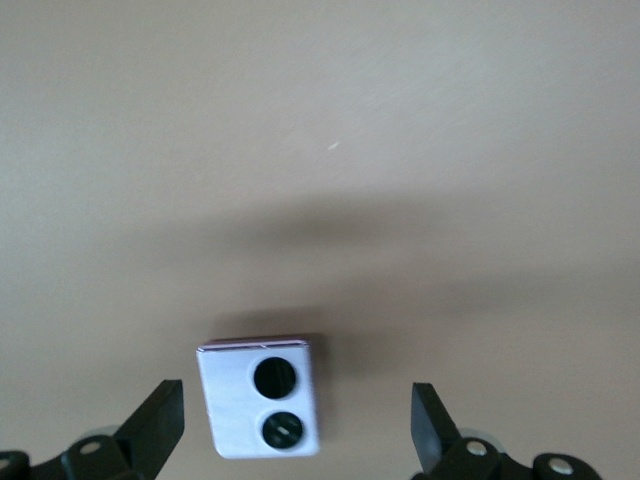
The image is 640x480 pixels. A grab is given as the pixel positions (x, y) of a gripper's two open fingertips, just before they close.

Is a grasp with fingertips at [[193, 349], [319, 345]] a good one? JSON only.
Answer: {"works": true}

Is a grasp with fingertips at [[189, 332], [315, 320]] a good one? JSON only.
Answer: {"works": false, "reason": "slips"}

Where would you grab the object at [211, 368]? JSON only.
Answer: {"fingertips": [[202, 397], [326, 389]]}

